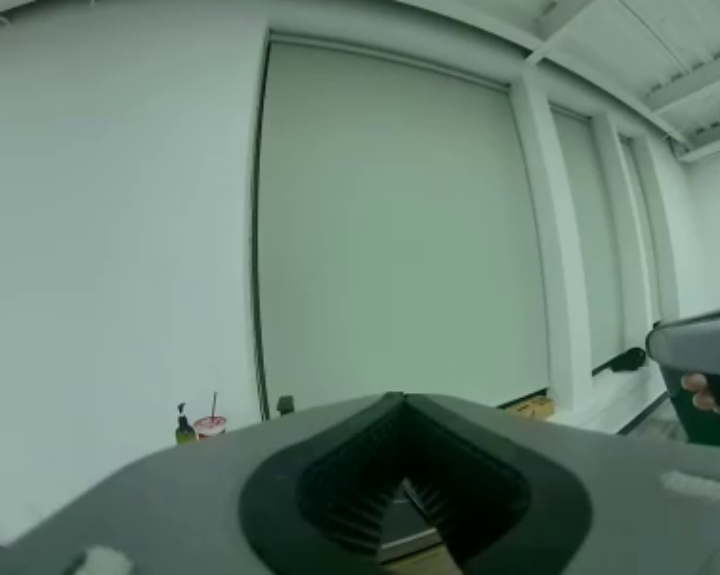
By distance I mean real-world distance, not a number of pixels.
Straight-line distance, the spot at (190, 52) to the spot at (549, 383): 95.3 inches.
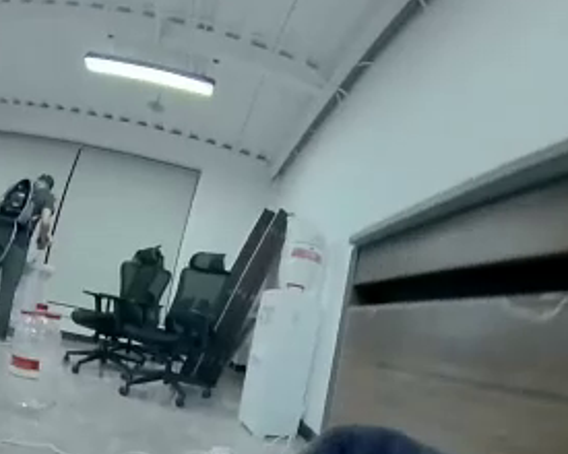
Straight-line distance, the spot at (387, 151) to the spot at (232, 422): 69.2 inches.
